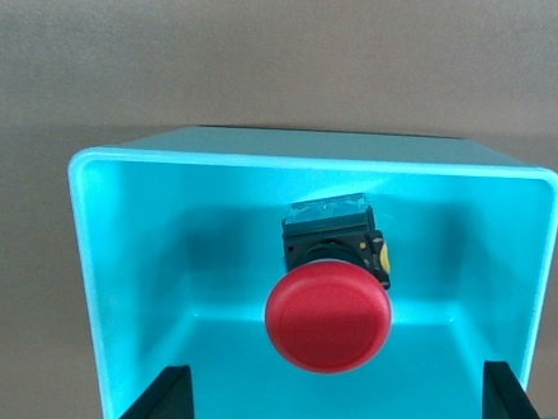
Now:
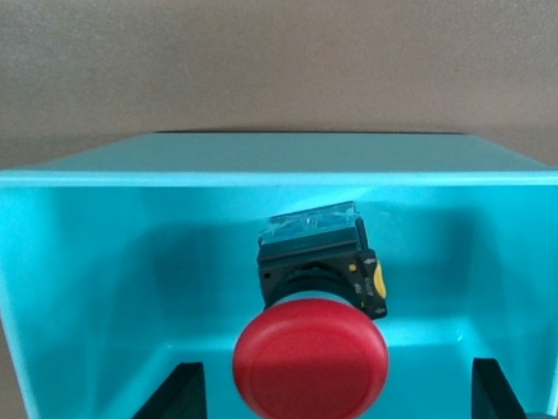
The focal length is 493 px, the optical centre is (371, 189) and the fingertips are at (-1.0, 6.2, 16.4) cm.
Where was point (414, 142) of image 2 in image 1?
[418, 143]
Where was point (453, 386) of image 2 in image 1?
[444, 360]
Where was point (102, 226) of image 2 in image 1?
[153, 202]
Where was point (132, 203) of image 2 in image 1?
[175, 185]
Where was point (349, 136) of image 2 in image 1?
[363, 136]
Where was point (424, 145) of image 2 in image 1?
[427, 145]
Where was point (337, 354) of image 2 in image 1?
[350, 307]
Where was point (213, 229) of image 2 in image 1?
[241, 212]
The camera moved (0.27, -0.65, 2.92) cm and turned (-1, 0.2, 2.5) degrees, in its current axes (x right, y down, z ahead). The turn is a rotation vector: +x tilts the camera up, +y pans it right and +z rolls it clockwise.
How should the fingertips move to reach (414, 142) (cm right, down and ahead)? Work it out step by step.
Match in image 1: (418, 143)
Lens distortion: small
With the camera's turn undone = (418, 143) rotated by (1, -0.2, -2.5) degrees = (414, 132)
Disparity in y = 132 - 142 = -10 px
Pixels from centre = 132 - 189 = -57 px
Depth = (focal length * move down - pixels from centre * move ahead) / disparity = (493 * (-0.65) - (-57) * 2.92) / (-10) = (-320.45 - (-166.44)) / (-10) = -154.01 / (-10) = 15.4 cm
Right of the camera = (x - centre x) * depth / focal length = (414 - 371) * 15.4 / 493 = 1.3 cm
Down from the camera = (y - centre y) * depth / focal length = (142 - 189) * 15.4 / 493 = -1.5 cm
Offset = (right, down, depth) - fingertips = (1.3, -1.5, 15.4) - (-1.0, 6.2, 16.4) = (2.3, -7.7, -1.0) cm
Between the fingers? no
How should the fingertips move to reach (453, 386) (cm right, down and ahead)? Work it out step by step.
Match in image 1: (444, 360)
Lens distortion: small
With the camera's turn undone = (444, 360) rotated by (1, -0.2, -2.5) degrees = (449, 347)
Disparity in y = 347 - 386 = -39 px
Pixels from centre = 347 - 189 = 158 px
Depth = (focal length * move down - pixels from centre * move ahead) / disparity = (493 * (-0.65) - 158 * 2.92) / (-39) = (-320.45 - 461.36) / (-39) = -781.81 / (-39) = 20.0 cm
Right of the camera = (x - centre x) * depth / focal length = (453 - 371) * 20.0 / 493 = 3.3 cm
Down from the camera = (y - centre y) * depth / focal length = (386 - 189) * 20.0 / 493 = 8.0 cm
Offset = (right, down, depth) - fingertips = (3.3, 8.0, 20.0) - (-1.0, 6.2, 16.4) = (4.3, 1.8, 3.6) cm
Between the fingers? no
